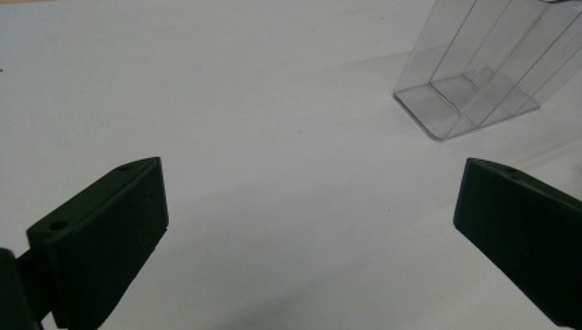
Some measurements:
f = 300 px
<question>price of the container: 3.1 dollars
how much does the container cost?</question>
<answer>3.1 dollars</answer>
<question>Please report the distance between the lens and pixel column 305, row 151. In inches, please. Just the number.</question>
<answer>8.0</answer>
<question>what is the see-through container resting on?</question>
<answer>it's resting on a white surface.</answer>
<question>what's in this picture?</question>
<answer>a clear plastic container sits on a white surface, with two black gripper fingers reaching in from the sides.</answer>
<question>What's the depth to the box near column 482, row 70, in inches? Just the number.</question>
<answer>7.3</answer>
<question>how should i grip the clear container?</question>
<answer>gently, by its sides</answer>
